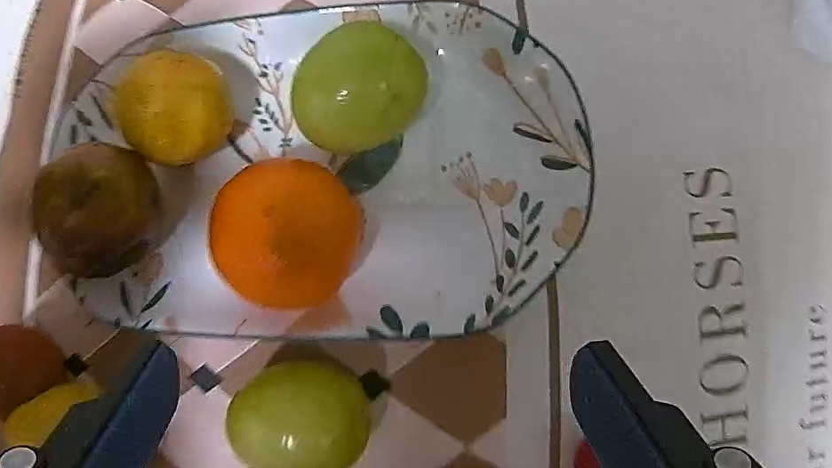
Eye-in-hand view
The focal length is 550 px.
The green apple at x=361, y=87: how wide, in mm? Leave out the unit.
60
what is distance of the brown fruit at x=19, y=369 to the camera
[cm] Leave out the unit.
22
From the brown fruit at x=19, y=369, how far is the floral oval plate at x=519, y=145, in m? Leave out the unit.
0.27
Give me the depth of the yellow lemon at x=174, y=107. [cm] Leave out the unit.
23
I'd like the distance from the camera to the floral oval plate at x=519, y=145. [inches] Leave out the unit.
10
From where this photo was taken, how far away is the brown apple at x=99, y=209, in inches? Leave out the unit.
8
